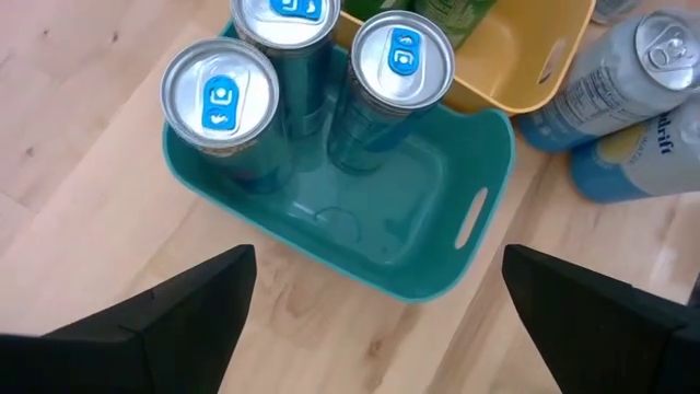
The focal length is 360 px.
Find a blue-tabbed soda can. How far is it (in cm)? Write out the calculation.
Location: (399, 76)
Opposite edges: (345, 83), (433, 106)
Span in the image = √((433 − 345)² + (106 − 83)²) = 91 px
True span ≈ 4.8 cm
Depth = focal length × true span / span in the image = 360 × 4.8 / 91 = 19.0 cm
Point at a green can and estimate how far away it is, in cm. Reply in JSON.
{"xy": [453, 21], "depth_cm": 26.7}
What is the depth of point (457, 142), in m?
0.293
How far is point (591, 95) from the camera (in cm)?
24.5
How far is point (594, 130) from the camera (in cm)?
26.7
